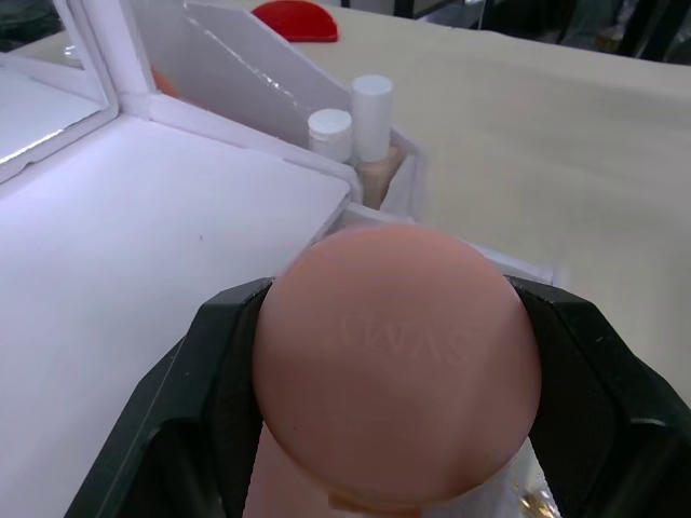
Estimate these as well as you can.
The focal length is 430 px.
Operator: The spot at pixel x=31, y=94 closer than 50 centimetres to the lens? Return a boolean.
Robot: True
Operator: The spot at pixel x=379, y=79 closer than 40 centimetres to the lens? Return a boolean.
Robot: True
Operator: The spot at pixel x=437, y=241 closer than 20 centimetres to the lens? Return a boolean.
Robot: True
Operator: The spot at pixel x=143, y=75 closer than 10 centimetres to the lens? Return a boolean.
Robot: False
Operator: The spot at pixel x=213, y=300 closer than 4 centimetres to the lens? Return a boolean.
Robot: False
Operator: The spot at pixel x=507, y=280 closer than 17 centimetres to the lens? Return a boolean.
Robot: True
